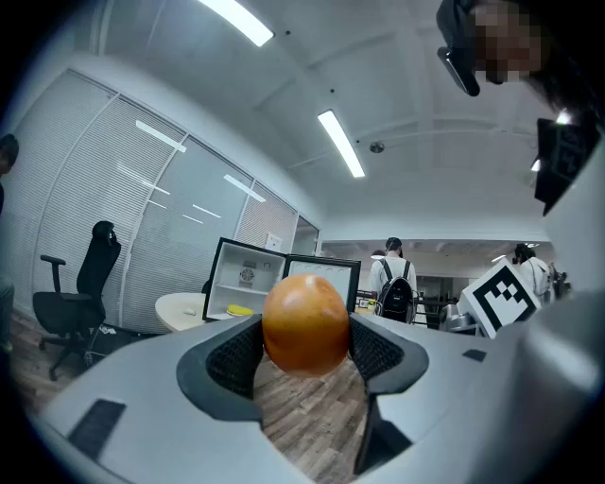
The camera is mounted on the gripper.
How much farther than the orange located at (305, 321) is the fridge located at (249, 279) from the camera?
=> 0.8 m
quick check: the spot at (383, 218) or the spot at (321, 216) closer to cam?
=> The spot at (383, 218)
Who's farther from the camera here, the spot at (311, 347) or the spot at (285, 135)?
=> The spot at (285, 135)
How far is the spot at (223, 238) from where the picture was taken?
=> 0.7 m
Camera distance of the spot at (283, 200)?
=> 2.3 m
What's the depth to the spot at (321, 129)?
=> 1.9 m
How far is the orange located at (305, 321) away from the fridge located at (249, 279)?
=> 0.9 m
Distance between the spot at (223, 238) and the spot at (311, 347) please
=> 0.8 m
